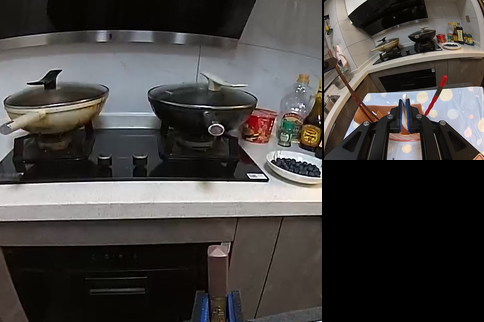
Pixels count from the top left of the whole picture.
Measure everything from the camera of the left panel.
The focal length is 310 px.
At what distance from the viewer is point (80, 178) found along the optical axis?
762mm

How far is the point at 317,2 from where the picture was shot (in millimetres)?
1062

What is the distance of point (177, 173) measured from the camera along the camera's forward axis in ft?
2.600

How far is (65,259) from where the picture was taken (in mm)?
719

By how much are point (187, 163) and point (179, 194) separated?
175 mm

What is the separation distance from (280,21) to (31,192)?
1059 millimetres

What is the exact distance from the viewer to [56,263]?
72.4 cm

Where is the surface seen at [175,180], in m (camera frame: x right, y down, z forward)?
(0.036, 0.047, 0.770)

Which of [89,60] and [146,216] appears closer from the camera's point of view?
[146,216]

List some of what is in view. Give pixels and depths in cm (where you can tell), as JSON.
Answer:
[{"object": "kitchen counter", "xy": [166, 203], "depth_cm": 67.1}, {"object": "brown chopstick", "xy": [217, 290]}]

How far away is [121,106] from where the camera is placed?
1179mm

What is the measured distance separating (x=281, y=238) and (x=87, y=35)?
908 mm

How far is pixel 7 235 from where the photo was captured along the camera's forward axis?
0.677 meters

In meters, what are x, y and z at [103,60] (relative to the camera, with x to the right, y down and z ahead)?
(-0.219, -0.376, 1.111)

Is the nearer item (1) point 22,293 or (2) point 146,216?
(2) point 146,216

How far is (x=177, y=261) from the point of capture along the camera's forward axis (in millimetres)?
753

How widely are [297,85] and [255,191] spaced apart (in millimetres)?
627

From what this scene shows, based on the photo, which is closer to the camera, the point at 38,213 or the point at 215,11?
the point at 38,213
